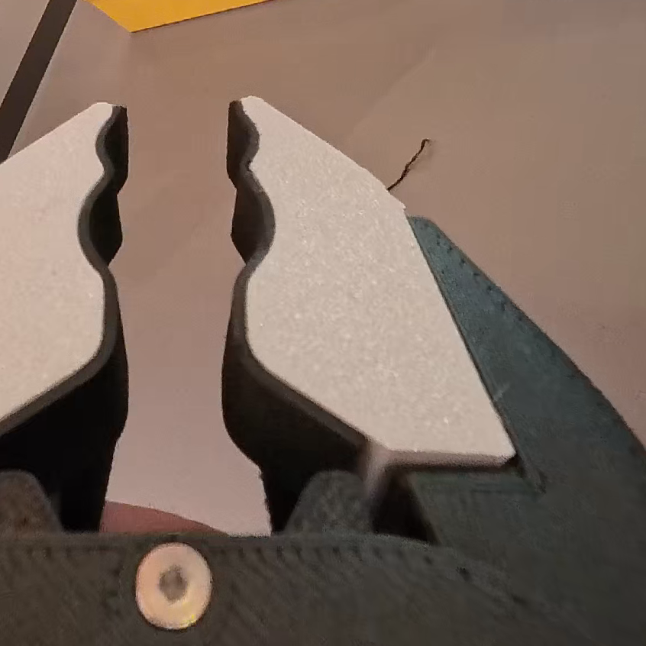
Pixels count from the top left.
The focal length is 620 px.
Check whether the distance from the camera to pixel x=398, y=214 exceeds 4.5 cm. Return a boolean. -> true
How far is pixel x=398, y=214 located from pixel x=595, y=267? -> 21 cm
Estimate the camera's range to pixel x=302, y=326. -> 8 cm
What depth does the camera see pixel x=317, y=126 at? -> 35 cm
Where along the depth axis is pixel x=238, y=423, counting from the camera? -> 8 cm
What's the distance to pixel x=476, y=402 from the camera position? -> 8 cm
Compare pixel x=71, y=340 with pixel x=595, y=267: which one is closer to the camera? -> pixel x=71, y=340
